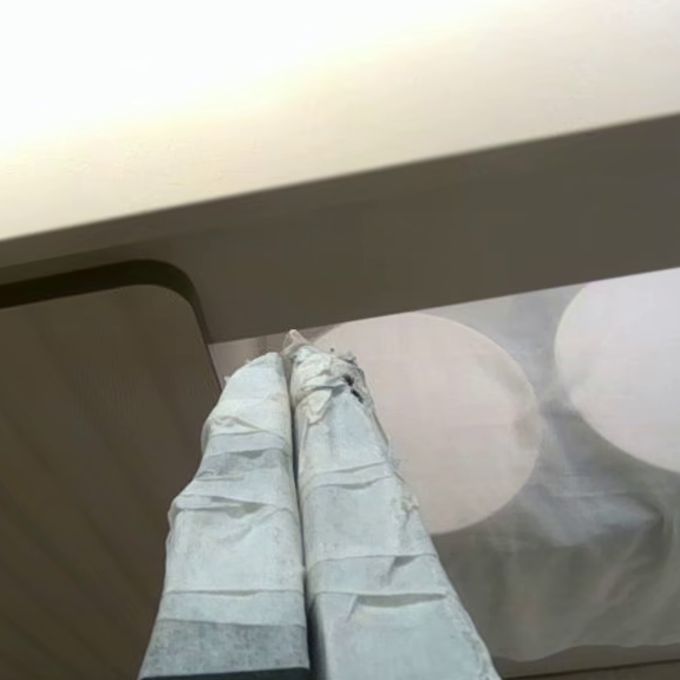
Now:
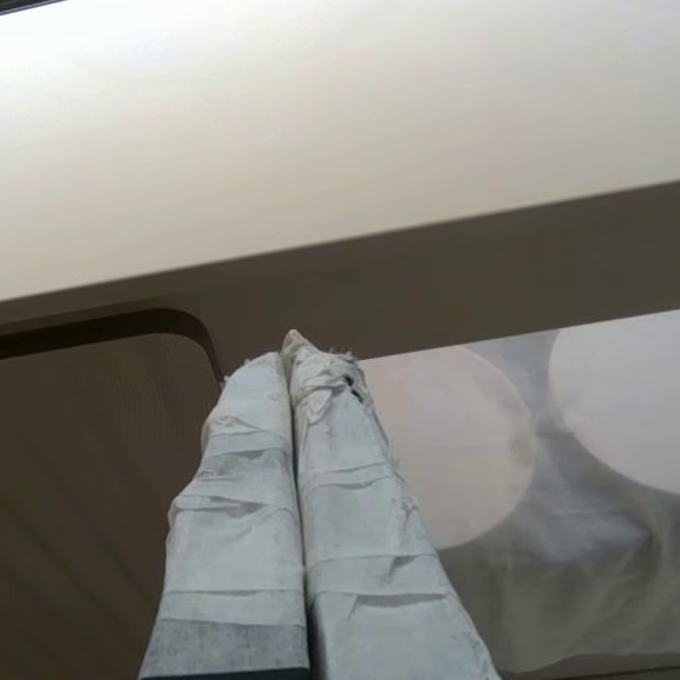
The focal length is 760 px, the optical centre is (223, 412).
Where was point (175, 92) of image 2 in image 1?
[159, 33]
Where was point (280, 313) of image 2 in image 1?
[269, 266]
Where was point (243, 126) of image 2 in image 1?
[231, 65]
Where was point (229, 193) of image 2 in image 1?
[214, 131]
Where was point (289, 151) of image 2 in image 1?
[280, 88]
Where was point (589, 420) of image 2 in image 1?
[597, 400]
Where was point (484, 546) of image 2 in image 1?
[488, 529]
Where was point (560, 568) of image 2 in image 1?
[566, 553]
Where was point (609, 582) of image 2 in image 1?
[618, 568]
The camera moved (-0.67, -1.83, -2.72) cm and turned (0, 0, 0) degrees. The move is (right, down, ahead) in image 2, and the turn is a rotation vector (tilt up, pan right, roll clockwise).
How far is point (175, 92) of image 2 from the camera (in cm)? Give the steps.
Match in image 1: (159, 33)
Lens distortion: small
Corrected for the turn = (159, 33) rotated by (0, 0, 0) degrees = (159, 33)
Shift in y = 33 - 92 = -59 px
Pixels from centre = 33 - 412 = -379 px
Depth = (focal length · move down - pixels from centre · move ahead) / shift = (760 · (-1.83) - (-379) · (-2.72)) / (-59) = (-1390.8 - 1030.88) / (-59) = -2421.68 / (-59) = 41.0 cm
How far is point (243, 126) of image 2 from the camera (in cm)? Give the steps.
Match in image 1: (231, 65)
Lens distortion: small
Corrected for the turn = (231, 65) rotated by (0, 0, 0) degrees = (231, 65)
Shift in y = 65 - 126 = -61 px
Pixels from centre = 65 - 412 = -347 px
Depth = (focal length · move down - pixels from centre · move ahead) / shift = (760 · (-1.83) - (-347) · (-2.72)) / (-61) = (-1390.8 - 943.84) / (-61) = -2334.64 / (-61) = 38.3 cm
